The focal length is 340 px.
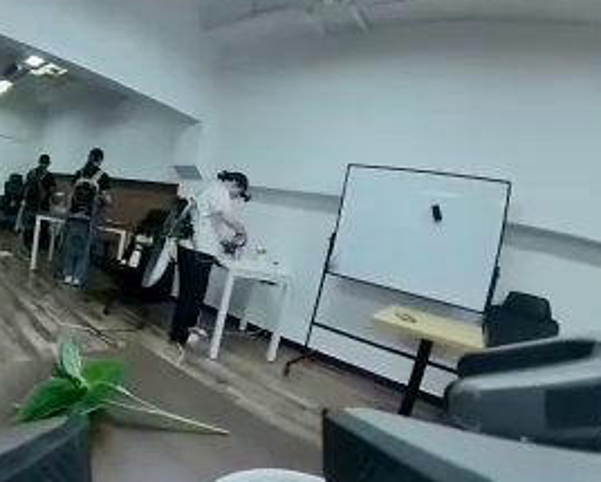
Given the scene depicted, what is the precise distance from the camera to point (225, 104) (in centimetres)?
340.9

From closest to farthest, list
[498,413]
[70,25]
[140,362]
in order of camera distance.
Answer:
[498,413] < [140,362] < [70,25]

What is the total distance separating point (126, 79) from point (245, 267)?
6.423 ft

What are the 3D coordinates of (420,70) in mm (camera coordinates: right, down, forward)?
(1007, -1347, 2623)

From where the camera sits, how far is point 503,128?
2369 millimetres

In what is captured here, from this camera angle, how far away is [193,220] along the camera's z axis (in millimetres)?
2418

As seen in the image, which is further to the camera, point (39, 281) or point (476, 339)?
point (39, 281)

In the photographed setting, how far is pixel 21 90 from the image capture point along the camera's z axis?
425.8cm

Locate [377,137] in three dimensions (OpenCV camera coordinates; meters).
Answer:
(0.639, -0.823, 2.745)

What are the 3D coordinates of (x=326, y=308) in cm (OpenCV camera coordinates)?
(22.2, 55.6, 284.2)

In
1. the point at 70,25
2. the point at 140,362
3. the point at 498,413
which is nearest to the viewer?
the point at 498,413

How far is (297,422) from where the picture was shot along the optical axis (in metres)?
1.835

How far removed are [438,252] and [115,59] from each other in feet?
9.705

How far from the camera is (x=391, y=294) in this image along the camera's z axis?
2.665m

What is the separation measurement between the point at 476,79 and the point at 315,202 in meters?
1.620

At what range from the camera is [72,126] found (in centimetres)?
477.5

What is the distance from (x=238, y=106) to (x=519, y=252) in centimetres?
278.6

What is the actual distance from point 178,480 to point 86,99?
6166mm

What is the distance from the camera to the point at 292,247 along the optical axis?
3.062m

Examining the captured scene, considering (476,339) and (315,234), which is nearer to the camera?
(476,339)

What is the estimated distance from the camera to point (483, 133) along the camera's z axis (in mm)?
2425

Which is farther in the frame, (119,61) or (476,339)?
(119,61)

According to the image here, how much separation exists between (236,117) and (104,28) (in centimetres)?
153.8
